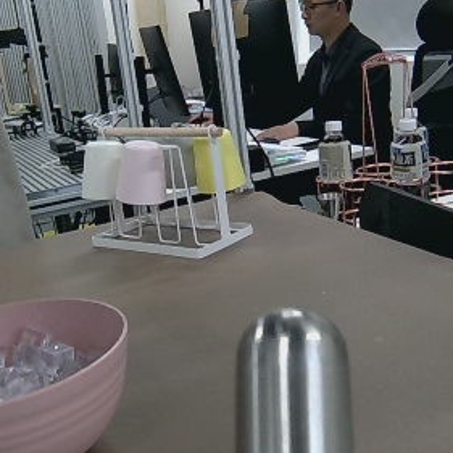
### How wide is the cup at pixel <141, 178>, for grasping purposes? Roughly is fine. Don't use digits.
Three inches.

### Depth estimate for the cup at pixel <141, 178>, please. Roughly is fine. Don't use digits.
Forty-three inches.

